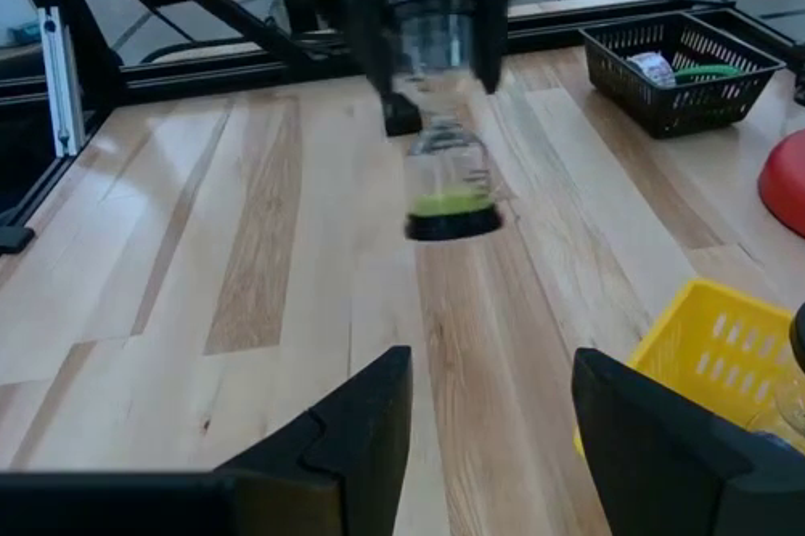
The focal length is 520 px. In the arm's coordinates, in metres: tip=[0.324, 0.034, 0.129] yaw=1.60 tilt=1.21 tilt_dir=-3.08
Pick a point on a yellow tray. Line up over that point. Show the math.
Yellow tray: pixel (712, 350)
Where the gripper would land: below the image
Error right in the image ~ 0.109 m
Error up in the image ~ 0.099 m
Image right, in the arm's axes = (cos(yaw), sin(yaw)) = (cos(1.60), sin(1.60)) = (-0.029, 1.000)
Image up, in the arm's axes = (-sin(yaw), cos(yaw)) = (-1.000, -0.029)
Move = error right * image right + error up * image up = 0.109 * (-0.029, 1.000) + 0.099 * (-1.000, -0.029) = (-0.102, 0.106) m
Goal = tip + move = (0.324, 0.034) + (-0.102, 0.106) = (0.222, 0.140) m
Length of the move = sqrt((-0.102)**2 + 0.106**2) = 0.147 m
Lined up already (within 0.02 m)? 0.147 >= 0.02, so no
